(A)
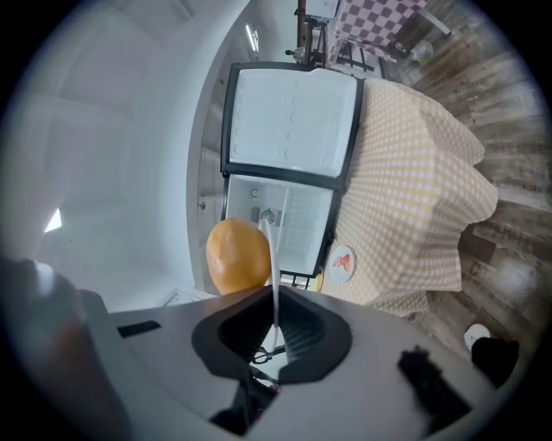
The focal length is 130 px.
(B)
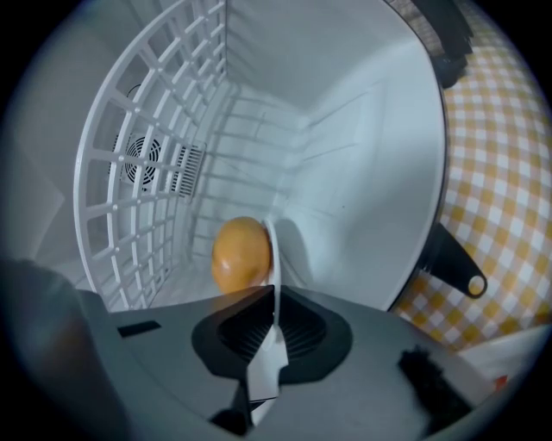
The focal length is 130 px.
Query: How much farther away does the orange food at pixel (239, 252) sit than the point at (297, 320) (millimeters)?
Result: It's 38mm deeper.
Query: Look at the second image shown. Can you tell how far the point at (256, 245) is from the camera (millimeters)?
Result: Estimated at 119mm.
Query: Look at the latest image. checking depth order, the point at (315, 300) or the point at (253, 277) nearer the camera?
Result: The point at (315, 300) is the nearer one.
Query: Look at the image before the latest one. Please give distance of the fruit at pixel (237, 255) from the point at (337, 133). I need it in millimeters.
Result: roughly 464mm
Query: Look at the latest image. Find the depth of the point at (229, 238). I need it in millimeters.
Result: Somewhere near 117mm.
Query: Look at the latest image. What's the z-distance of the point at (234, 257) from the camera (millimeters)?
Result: I'd estimate 112mm.
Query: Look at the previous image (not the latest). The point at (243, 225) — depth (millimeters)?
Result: Approximately 124mm.
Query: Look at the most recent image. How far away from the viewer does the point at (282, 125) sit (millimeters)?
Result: Approximately 190mm.
